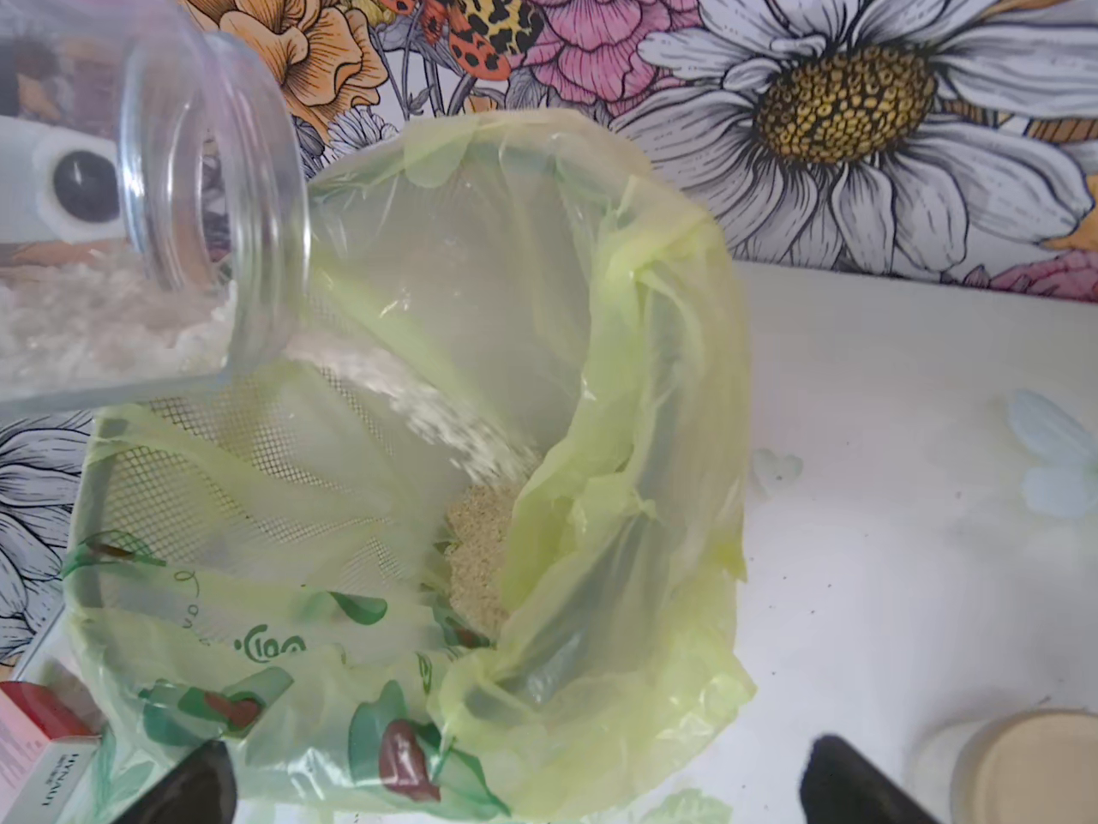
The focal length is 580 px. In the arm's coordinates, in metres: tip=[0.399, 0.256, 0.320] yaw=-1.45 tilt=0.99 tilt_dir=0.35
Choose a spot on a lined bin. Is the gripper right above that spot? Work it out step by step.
Lined bin: at (654, 395)
Going straight down, the gripper lands at: (618, 762)
Offset right in the picture ≈ 0.025 m
Offset up in the picture ≈ 0.085 m
Picture right, in the arm's axes = (cos(yaw), sin(yaw)) = (cos(-1.45), sin(-1.45)) = (0.121, -0.993)
Picture up, in the arm's axes = (-sin(yaw), cos(yaw)) = (0.993, 0.121)
Move = offset right · picture right + offset up · picture up = 0.025 · (0.121, -0.993) + 0.085 · (0.993, 0.121) = (0.087, -0.015) m
Goal = tip + move = (0.399, 0.256) + (0.087, -0.015) = (0.486, 0.241) m
Length of the move = √(0.087² + (-0.015)²) = 0.088 m
Lined up (within 0.02 m)? 0.088 ≥ 0.02, so no
